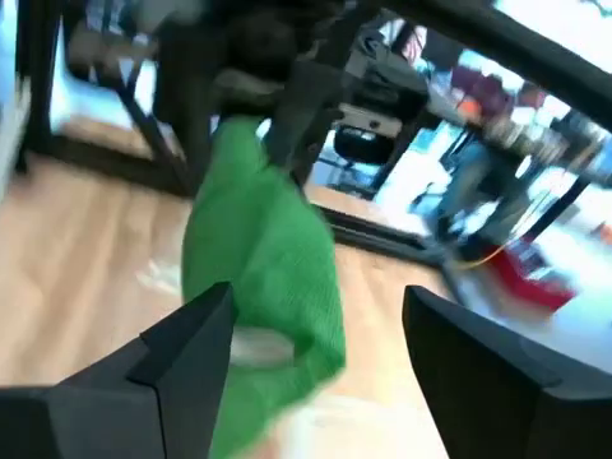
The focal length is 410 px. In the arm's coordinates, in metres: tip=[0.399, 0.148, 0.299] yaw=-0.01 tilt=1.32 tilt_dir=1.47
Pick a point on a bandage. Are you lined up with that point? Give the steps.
Bandage: at (263, 287)
Where the gripper would land if lowered vertically: (310, 320)
Gap right in the image ≈ -0.015 m
Gap up in the image ≈ 0.006 m
Image right, in the arm's axes = (cos(yaw), sin(yaw)) = (cos(-0.01), sin(-0.01)) = (1.000, -0.010)
Image up, in the arm's axes = (-sin(yaw), cos(yaw)) = (0.010, 1.000)
Move = gap right * image right + gap up * image up = -0.015 * (1.000, -0.010) + 0.006 * (0.010, 1.000) = (-0.015, 0.006) m
Goal = tip + move = (0.399, 0.148) + (-0.015, 0.006) = (0.384, 0.154) m
Distance to move = sqrt((-0.015)^2 + 0.006^2) = 0.016 m
Lined up (within 0.02 m)? 0.016 < 0.02, so yes
